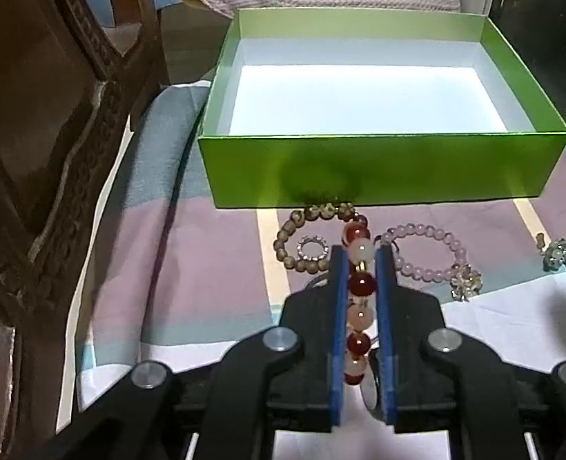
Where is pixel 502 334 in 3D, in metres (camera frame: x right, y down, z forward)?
(0.140, 0.075, 0.248)

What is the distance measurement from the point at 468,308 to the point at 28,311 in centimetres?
25.8

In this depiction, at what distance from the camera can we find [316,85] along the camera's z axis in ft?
1.35

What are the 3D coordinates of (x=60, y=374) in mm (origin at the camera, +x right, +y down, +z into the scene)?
(-113, 76, 184)

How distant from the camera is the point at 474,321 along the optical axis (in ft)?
0.84

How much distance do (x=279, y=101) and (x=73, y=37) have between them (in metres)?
0.22

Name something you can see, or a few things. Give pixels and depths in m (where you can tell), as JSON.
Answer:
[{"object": "pink bead bracelet", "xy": [428, 250]}, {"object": "brown bead bracelet", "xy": [314, 226]}, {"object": "open green box", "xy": [383, 167], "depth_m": 0.284}, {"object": "small charm", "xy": [559, 257], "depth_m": 0.271}]

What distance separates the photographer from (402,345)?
0.08 meters

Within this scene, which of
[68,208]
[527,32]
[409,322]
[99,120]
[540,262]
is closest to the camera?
[409,322]

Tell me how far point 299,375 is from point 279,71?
0.40 metres

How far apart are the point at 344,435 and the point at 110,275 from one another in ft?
0.55

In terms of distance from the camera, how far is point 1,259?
6.25 inches

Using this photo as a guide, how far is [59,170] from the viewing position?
0.22m

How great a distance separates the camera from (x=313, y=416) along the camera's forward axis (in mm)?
69

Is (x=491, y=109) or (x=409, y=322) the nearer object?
(x=409, y=322)

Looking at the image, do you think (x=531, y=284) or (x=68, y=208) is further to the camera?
(x=531, y=284)

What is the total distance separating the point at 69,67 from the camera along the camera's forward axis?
22.4 cm

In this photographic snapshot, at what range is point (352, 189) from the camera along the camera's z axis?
0.998 feet
